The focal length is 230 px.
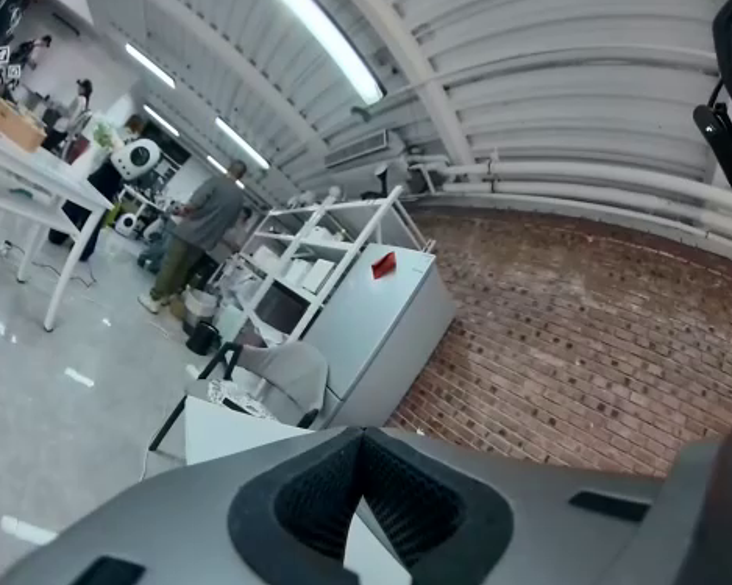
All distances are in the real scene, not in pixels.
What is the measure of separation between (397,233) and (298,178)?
3528mm

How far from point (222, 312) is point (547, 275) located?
2.75m

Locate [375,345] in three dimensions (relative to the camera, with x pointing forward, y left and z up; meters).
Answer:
(1.101, -0.045, -0.252)

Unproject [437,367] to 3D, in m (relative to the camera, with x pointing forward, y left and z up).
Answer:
(1.491, -0.482, -0.495)

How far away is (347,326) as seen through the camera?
4.148ft

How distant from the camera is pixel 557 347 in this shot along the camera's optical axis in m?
1.12

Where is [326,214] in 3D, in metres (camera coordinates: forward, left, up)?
(2.456, 0.411, 0.839)

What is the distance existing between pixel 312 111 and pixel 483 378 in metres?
3.43

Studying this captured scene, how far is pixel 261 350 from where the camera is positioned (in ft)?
3.65

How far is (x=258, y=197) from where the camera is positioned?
5.33m

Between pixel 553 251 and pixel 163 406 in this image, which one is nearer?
pixel 163 406

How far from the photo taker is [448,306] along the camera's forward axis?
1450 millimetres

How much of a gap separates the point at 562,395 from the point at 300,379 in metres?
1.39

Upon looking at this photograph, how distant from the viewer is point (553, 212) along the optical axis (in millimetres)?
1561

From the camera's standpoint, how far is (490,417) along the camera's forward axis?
3.726ft

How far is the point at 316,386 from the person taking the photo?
3.467ft

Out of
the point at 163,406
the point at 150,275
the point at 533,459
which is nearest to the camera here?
the point at 533,459

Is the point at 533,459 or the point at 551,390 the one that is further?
the point at 551,390

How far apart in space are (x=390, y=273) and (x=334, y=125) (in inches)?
98.10

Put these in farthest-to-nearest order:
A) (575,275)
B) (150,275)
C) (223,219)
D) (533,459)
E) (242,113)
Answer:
1. (242,113)
2. (150,275)
3. (223,219)
4. (575,275)
5. (533,459)

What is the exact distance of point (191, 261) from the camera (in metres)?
2.06

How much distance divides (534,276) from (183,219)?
2.94 metres
